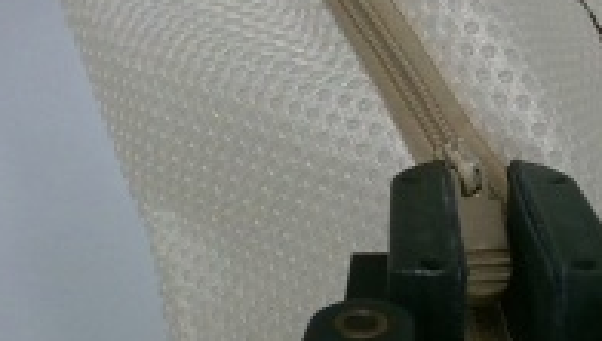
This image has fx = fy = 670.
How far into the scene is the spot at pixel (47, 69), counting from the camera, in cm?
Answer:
Close to 20.0 centimetres.
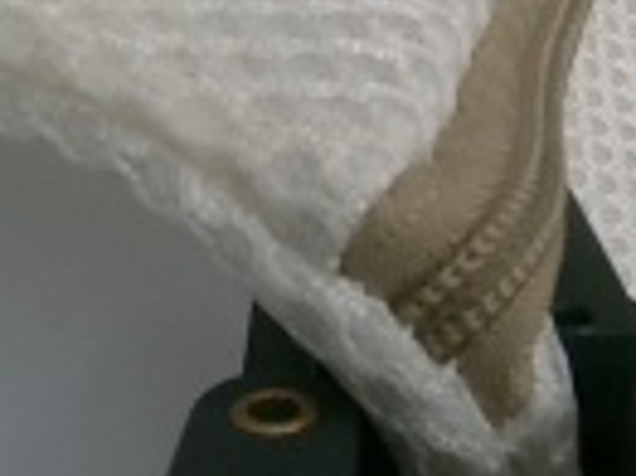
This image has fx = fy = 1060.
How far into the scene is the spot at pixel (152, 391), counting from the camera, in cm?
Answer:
Close to 10.5 centimetres.
